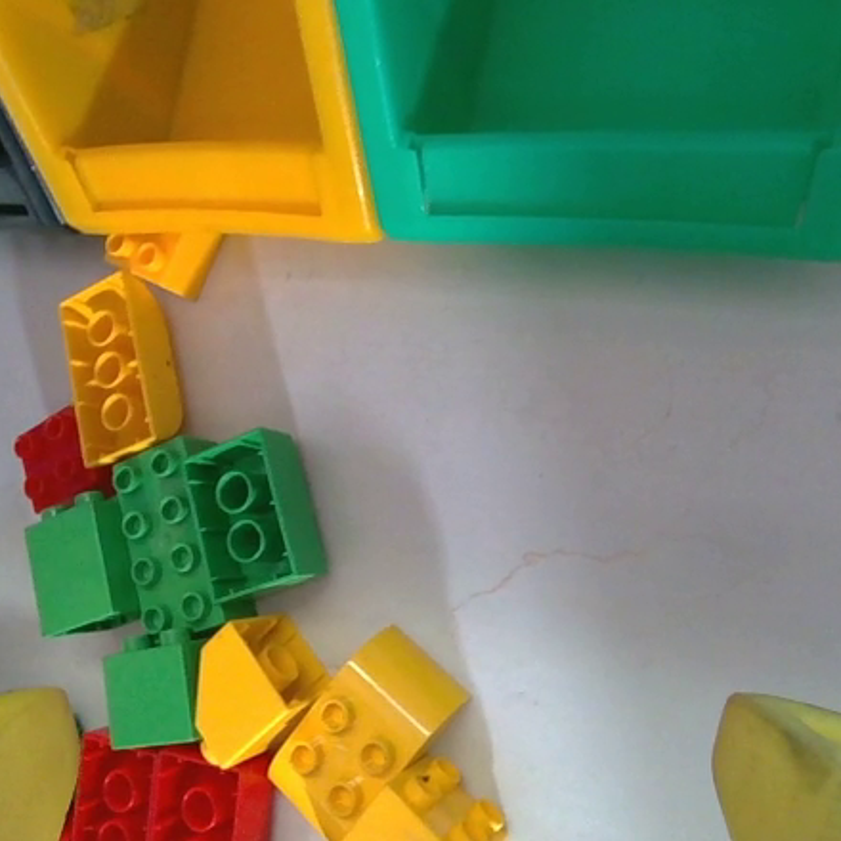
Q1. Toward the green brick @ column 77, row 545, does the green container @ column 650, row 104 need to move up or down in the image?
A1. down

Q2. Looking at this image, would you say the green container @ column 650, row 104 sits to the right of the gripper? Answer yes or no.
A2. yes

Q3. Down or up in the picture: which way must the green brick @ column 77, row 545 go to end up at the yellow lego @ column 379, row 711?
A3. down

